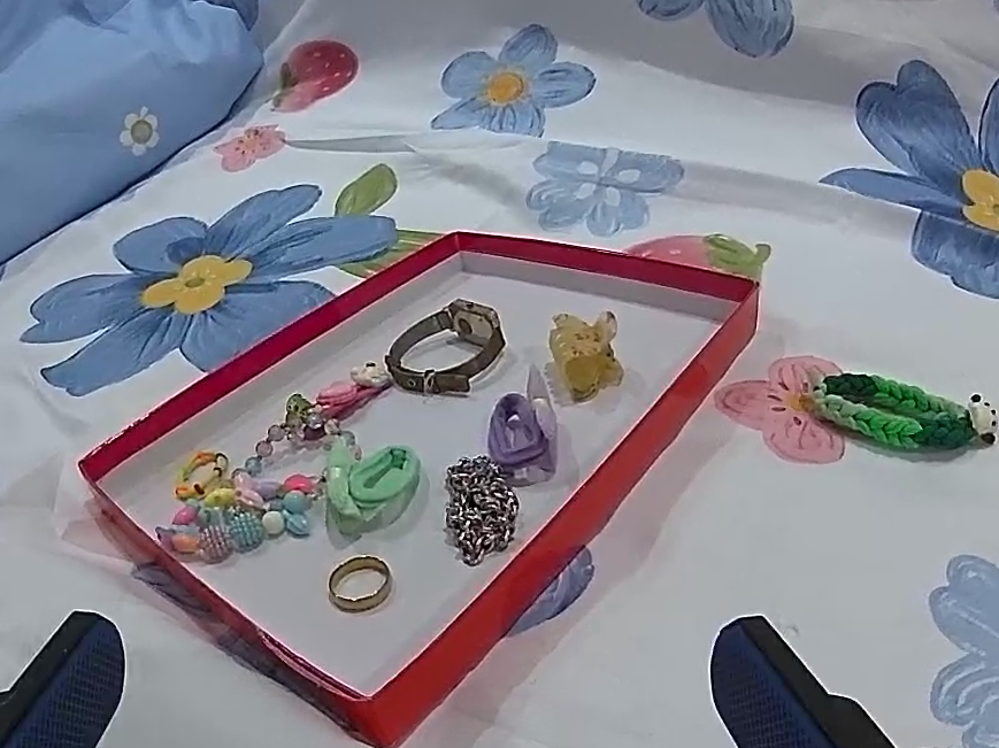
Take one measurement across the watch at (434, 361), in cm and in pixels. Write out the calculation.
Physical span: about 6.4 cm
Opposite edges: (395, 384), (500, 324)
Span in the image = sqrt((500 - 395)^2 + (384 - 324)^2) = 121 px
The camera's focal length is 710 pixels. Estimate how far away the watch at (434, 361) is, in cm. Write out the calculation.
Depth = focal length * physical span / span in the image = 710 * 6.4 / 121 = 37.6 cm
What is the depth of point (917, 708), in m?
0.162
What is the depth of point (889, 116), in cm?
41.9
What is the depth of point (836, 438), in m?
0.263
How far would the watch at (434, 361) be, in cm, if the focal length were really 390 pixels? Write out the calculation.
Depth = focal length * physical span / span in the image = 390 * 6.4 / 121 = 20.6 cm
